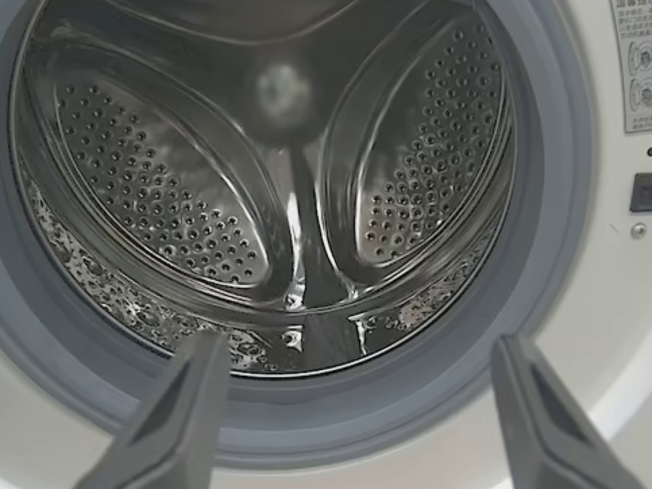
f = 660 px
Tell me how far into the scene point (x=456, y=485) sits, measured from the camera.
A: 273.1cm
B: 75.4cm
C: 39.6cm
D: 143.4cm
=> C
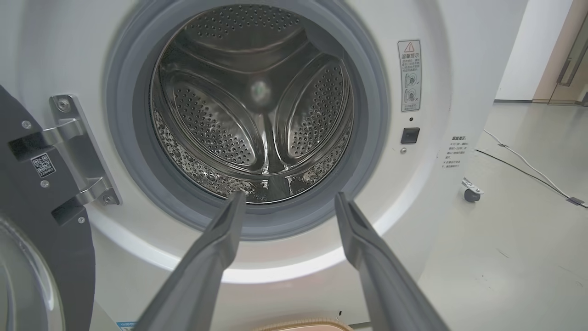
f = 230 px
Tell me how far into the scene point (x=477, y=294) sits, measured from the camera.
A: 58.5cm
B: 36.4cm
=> A
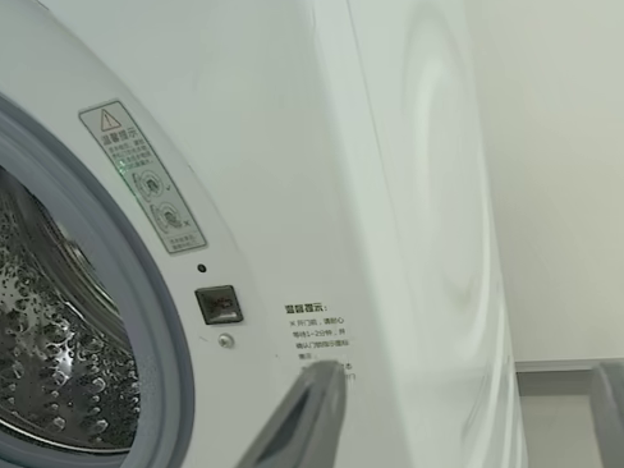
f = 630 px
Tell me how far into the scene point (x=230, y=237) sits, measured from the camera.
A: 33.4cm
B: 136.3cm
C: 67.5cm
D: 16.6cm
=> A
